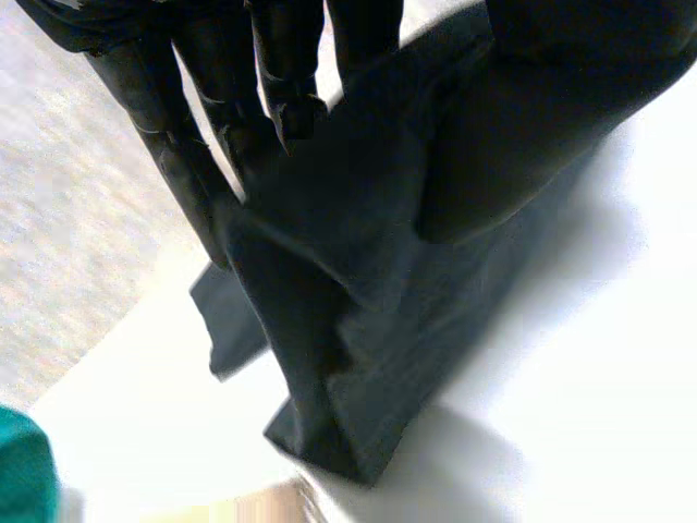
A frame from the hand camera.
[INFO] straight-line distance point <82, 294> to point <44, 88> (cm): 29.9
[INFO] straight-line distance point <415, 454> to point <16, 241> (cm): 63.3
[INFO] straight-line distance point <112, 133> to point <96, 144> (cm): 2.9
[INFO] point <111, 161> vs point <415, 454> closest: point <415, 454>
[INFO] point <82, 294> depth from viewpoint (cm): 65.4
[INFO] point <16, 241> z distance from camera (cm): 59.8
